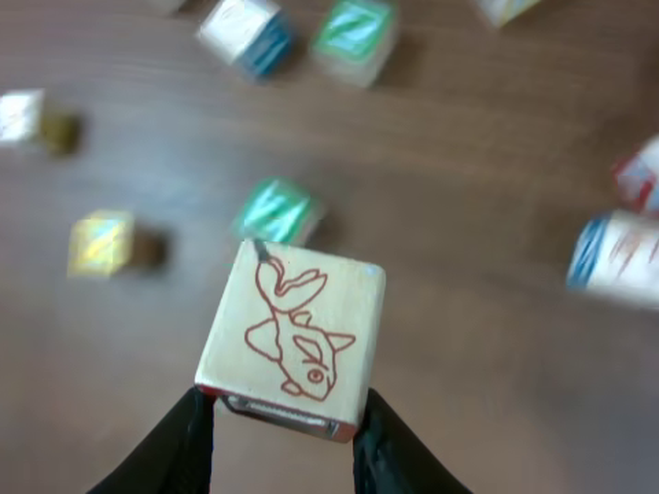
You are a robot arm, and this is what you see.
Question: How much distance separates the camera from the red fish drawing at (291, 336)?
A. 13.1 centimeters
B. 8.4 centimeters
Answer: B.

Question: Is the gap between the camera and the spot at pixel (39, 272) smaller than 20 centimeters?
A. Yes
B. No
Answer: B.

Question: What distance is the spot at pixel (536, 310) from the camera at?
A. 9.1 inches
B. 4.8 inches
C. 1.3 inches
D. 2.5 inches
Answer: A.

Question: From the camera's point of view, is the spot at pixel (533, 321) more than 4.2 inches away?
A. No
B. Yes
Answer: B.

